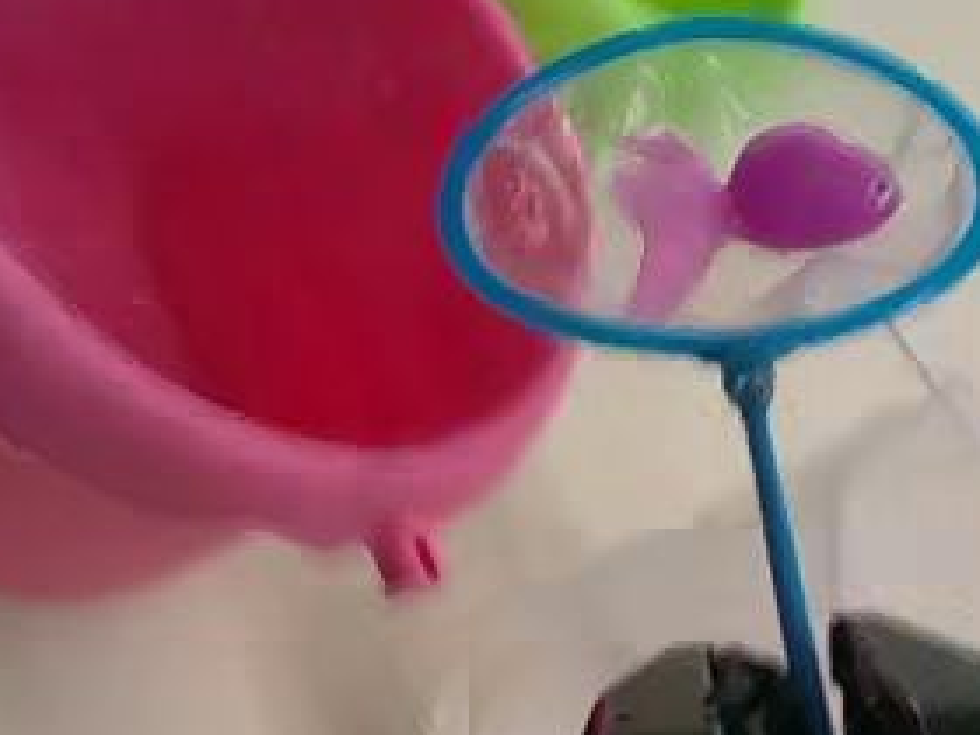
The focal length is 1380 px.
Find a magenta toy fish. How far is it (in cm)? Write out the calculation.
Pixel: (806, 187)
Opposite edges: (639, 230), (899, 191)
Size in pixels = sqrt((899 - 639)^2 + (230 - 191)^2) = 263 px
Real size: about 3.5 cm
Distance = focal length * real size / size in pixels = 1380 * 3.5 / 263 = 18.4 cm
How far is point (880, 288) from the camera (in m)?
0.175
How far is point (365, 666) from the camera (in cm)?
28.6
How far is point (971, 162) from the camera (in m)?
0.187
